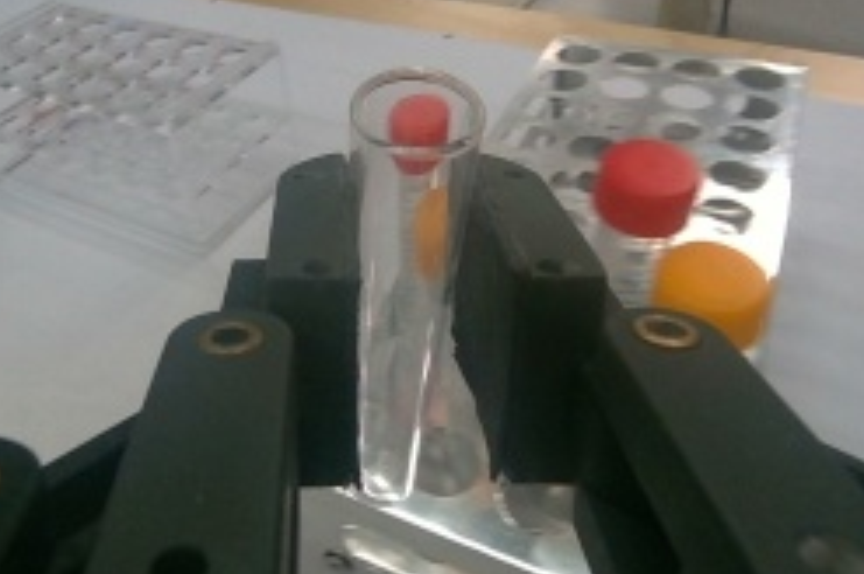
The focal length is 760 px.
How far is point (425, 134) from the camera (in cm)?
9.2
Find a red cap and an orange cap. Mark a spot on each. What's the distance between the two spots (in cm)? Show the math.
Red cap: at (645, 187), depth ~ 15.4 cm
Orange cap: at (711, 285), depth ~ 13.8 cm
Gap in the image plane ~ 2.0 cm
Depth gap = 15.4 - 13.8 = 1.6 cm
Straight-line distance = sqrt(gap in the image plane**2 + depth gap**2) = sqrt(2.0**2 + 1.6**2) = 2.6 cm
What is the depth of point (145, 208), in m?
0.371
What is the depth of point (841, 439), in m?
0.255
